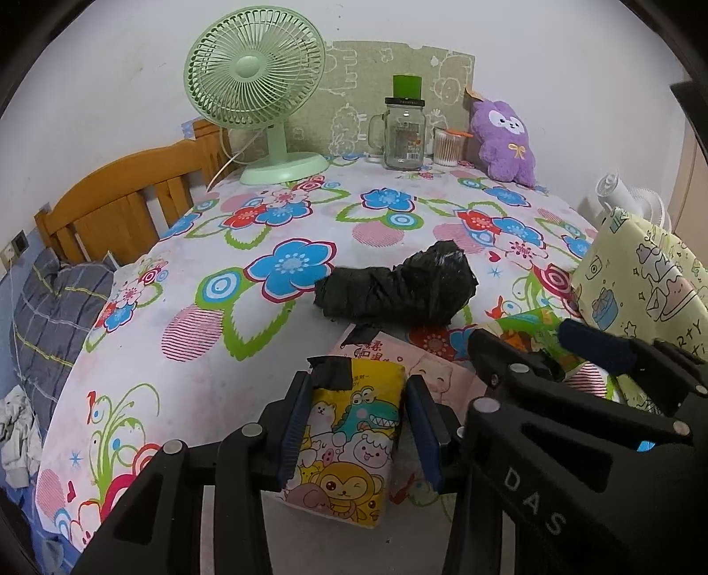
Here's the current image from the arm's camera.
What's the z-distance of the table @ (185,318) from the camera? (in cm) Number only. 19.3
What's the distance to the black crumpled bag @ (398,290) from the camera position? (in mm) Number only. 173
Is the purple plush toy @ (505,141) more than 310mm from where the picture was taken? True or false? True
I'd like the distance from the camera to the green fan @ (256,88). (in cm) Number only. 27.1
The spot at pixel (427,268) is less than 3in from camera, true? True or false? False
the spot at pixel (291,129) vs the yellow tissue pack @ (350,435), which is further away spot at pixel (291,129)
